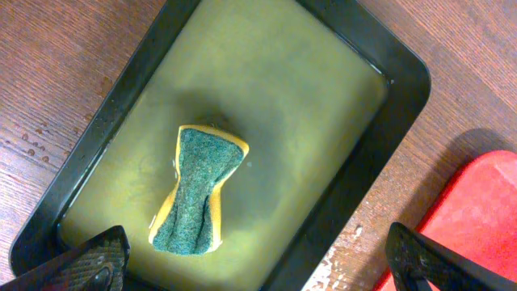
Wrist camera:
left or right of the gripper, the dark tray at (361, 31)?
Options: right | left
right

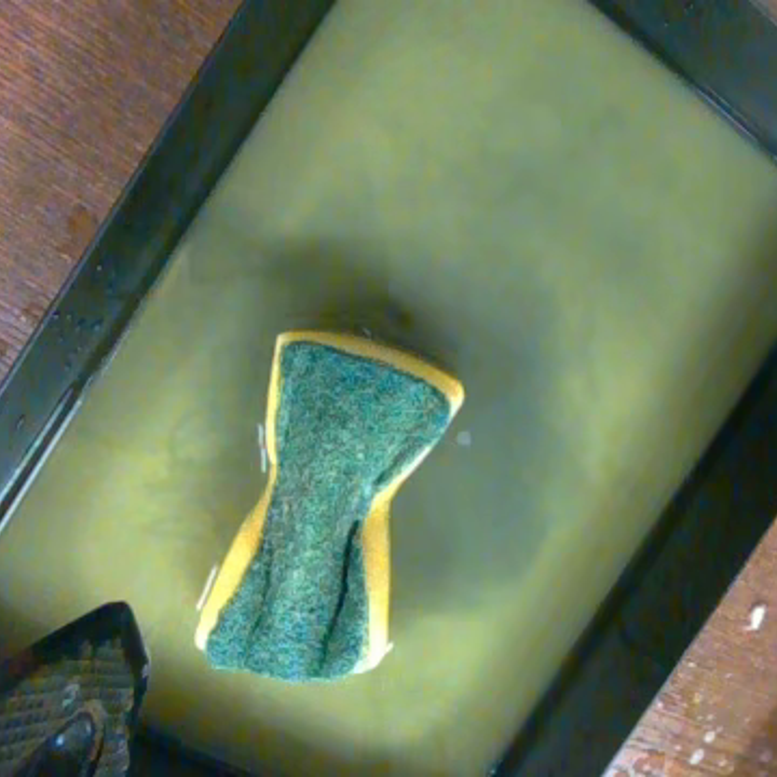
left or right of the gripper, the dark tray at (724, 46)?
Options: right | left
right

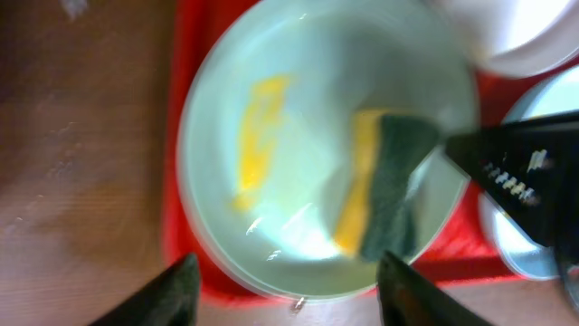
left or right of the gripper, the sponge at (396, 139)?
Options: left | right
right

